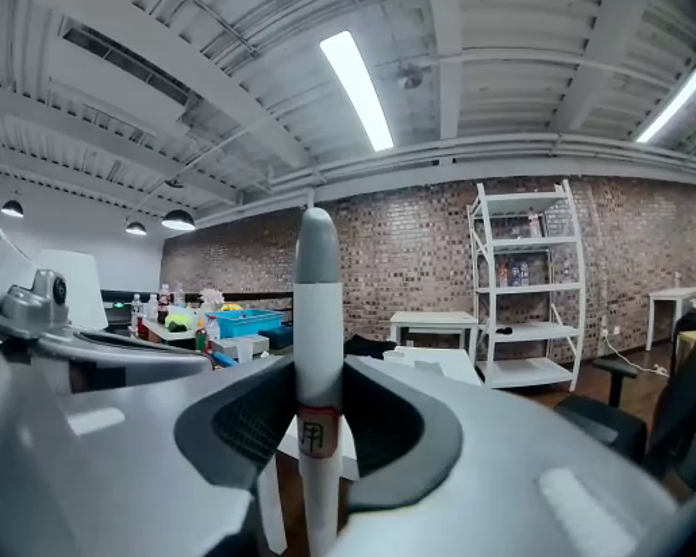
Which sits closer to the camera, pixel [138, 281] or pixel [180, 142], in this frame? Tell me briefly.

Closer: pixel [180, 142]

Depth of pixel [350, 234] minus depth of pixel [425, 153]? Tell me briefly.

My estimate is 0.66 m.

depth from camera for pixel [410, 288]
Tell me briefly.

Roughly 2.43 m.

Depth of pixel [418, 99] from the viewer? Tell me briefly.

I'd say 1.62 m.

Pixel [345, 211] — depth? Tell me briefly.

The camera is 2.74 m from pixel [345, 211].

